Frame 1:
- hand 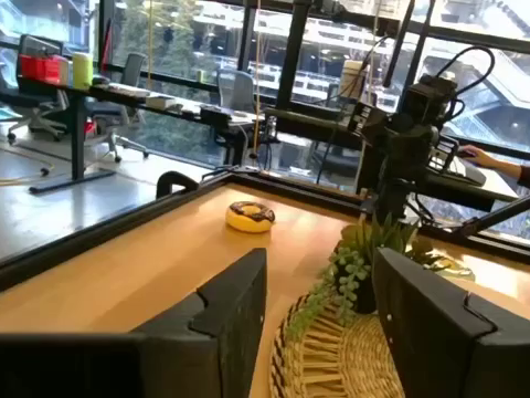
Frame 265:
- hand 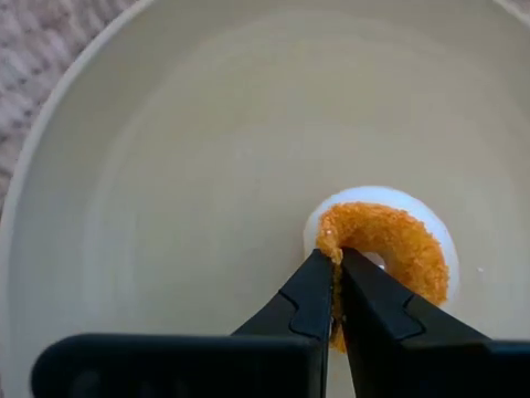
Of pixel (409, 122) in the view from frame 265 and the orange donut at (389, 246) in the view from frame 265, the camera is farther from pixel (409, 122) in the view from frame 265.
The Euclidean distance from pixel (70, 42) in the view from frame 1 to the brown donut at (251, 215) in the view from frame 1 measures 15 feet.
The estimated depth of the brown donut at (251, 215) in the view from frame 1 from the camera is 2 feet.
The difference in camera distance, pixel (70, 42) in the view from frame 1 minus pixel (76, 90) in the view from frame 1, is 6 feet.
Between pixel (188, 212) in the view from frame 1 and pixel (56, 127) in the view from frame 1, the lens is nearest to pixel (188, 212) in the view from frame 1.
